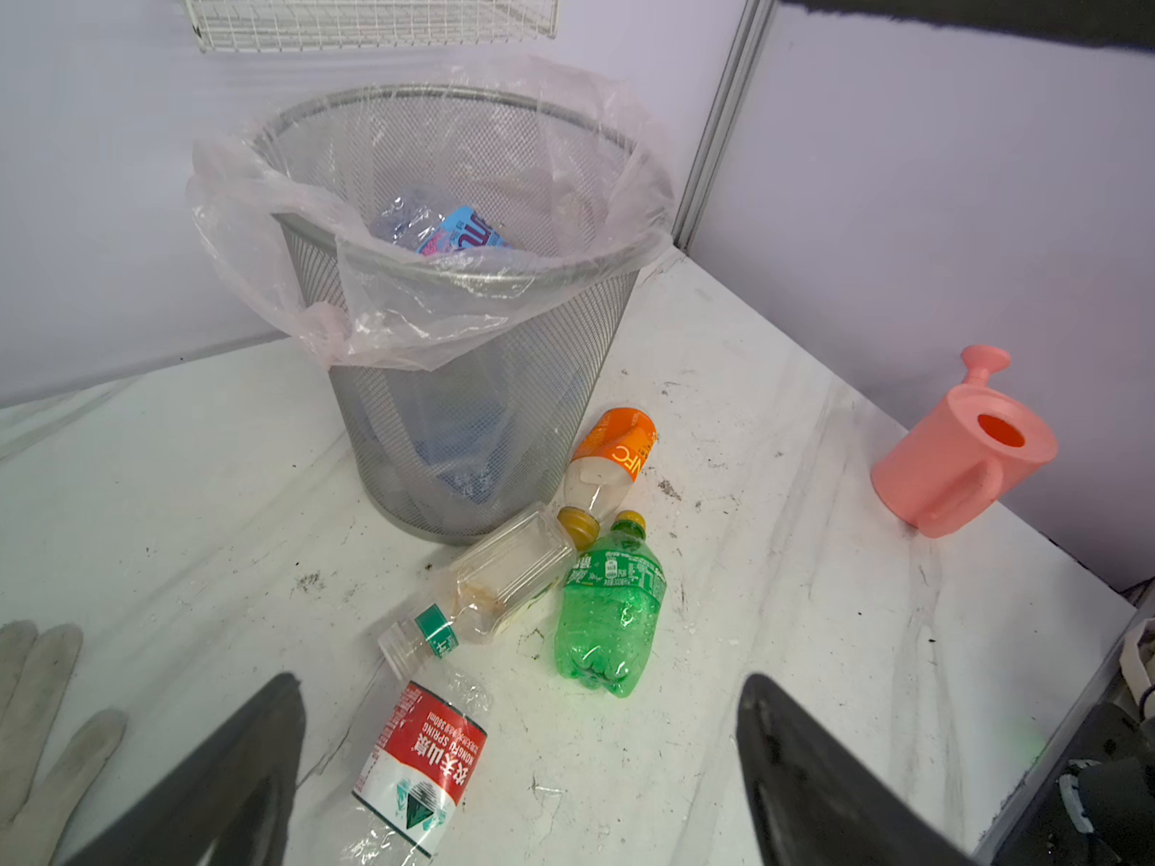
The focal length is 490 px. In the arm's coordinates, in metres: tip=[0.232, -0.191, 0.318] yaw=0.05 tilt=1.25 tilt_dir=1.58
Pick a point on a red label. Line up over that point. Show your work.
Red label: at (430, 737)
Going straight down, the gripper lands: below the image
Error right in the image ≈ -0.028 m
Error up in the image ≈ 0.054 m
Image right, in the arm's axes = (cos(yaw), sin(yaw)) = (cos(0.05), sin(0.05)) = (0.999, 0.050)
Image up, in the arm's axes = (-sin(yaw), cos(yaw)) = (-0.050, 0.999)
Move = error right · image right + error up · image up = -0.028 · (0.999, 0.050) + 0.054 · (-0.050, 0.999) = (-0.031, 0.053) m
New position = tip + move = (0.232, -0.191) + (-0.031, 0.053) = (0.201, -0.138) m
Length of the move = √((-0.031)² + 0.053²) = 0.061 m
Lined up before moving (within 0.02 m)? 0.061 ≥ 0.02, so no
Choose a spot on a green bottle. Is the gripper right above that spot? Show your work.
Green bottle: at (613, 597)
Going straight down, the gripper lands: below the image
Error right in the image ≈ 0.102 m
Error up in the image ≈ 0.150 m
Image right, in the arm's axes = (cos(yaw), sin(yaw)) = (cos(0.05), sin(0.05)) = (0.999, 0.050)
Image up, in the arm's axes = (-sin(yaw), cos(yaw)) = (-0.050, 0.999)
Move = error right · image right + error up · image up = 0.102 · (0.999, 0.050) + 0.150 · (-0.050, 0.999) = (0.094, 0.155) m
New position = tip + move = (0.232, -0.191) + (0.094, 0.155) = (0.326, -0.036) m
Length of the move = √(0.094² + 0.155²) = 0.181 m
Lined up (within 0.02 m)? 0.181 ≥ 0.02, so no
